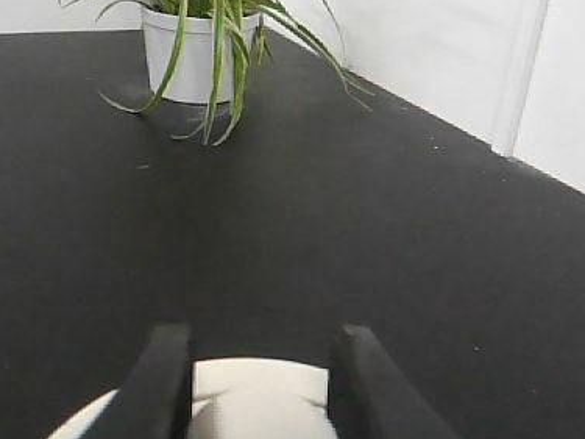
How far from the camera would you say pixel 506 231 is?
842mm

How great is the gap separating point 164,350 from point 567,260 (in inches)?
29.40

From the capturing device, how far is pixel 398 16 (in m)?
1.23

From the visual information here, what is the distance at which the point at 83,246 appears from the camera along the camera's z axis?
2.381 feet

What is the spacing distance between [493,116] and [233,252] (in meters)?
0.50

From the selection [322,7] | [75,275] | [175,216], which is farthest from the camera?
[322,7]

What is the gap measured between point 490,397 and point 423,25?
73.1cm

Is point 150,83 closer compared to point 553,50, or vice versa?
point 553,50

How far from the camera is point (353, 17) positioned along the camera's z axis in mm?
1340

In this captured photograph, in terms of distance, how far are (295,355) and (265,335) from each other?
3.3cm

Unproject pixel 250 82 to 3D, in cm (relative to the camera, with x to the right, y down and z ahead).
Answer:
(-6.8, -22.3, 123.8)

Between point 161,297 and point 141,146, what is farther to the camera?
point 141,146

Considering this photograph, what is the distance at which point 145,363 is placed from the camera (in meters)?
0.11

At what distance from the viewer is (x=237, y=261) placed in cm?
72.8

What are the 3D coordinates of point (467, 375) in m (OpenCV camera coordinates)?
(0.135, 0.121, 0.609)

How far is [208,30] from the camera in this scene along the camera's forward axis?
1046 mm

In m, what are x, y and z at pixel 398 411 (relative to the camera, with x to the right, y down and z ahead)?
(0.013, 0.023, 0.094)

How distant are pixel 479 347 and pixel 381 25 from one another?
75.8 centimetres

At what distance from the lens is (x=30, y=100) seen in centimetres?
106.2

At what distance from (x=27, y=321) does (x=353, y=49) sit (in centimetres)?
89.3

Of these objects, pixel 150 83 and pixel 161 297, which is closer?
pixel 161 297

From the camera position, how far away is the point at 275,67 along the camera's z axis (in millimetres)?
1324

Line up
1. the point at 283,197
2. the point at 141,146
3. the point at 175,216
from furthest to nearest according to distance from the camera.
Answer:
1. the point at 141,146
2. the point at 283,197
3. the point at 175,216
